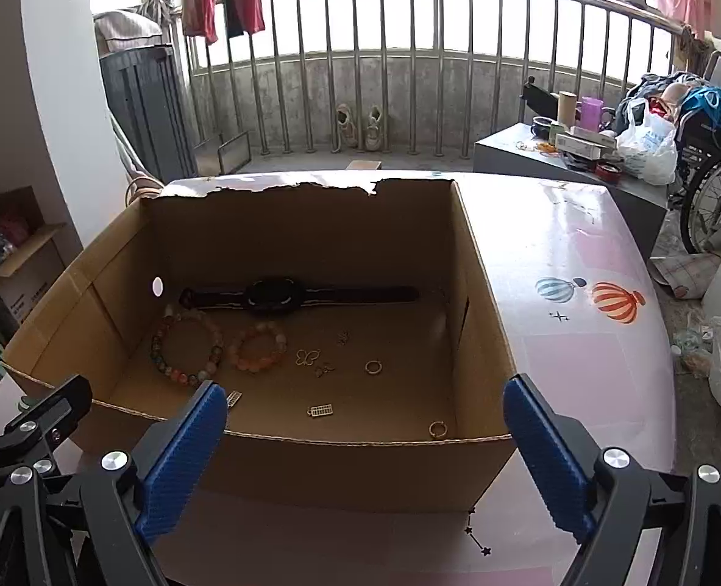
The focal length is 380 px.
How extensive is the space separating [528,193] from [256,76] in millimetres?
1925

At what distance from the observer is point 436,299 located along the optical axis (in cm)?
34.7

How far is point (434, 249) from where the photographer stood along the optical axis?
12.91 inches

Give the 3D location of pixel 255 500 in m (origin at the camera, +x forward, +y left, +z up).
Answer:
(0.209, 0.068, -0.135)

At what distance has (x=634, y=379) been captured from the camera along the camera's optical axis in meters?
0.259

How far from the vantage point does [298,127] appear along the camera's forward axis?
6.678 ft

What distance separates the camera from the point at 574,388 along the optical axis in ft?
0.860

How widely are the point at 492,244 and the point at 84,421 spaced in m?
0.427

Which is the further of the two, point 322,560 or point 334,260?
point 334,260

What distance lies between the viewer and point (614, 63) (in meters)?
1.386

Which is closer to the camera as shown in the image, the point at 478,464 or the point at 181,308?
the point at 478,464

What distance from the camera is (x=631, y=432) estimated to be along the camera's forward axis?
0.727ft

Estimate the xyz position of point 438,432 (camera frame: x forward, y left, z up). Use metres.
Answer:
(0.245, -0.054, -0.097)

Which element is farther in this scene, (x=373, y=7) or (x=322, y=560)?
(x=373, y=7)

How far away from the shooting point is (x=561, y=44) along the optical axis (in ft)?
4.666

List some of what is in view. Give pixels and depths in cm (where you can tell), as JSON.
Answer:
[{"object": "pink table", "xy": [567, 319], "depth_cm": 32.0}, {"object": "open cardboard box", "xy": [341, 465], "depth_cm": 14.4}, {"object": "multicoloured bead bracelet", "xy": [186, 346]}, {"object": "gold ring", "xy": [374, 366]}, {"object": "black watch", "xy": [275, 296], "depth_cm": 34.3}, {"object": "orange bead bracelet", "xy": [260, 346]}]

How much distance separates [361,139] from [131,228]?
192.3 centimetres

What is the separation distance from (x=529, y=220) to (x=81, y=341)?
521 mm
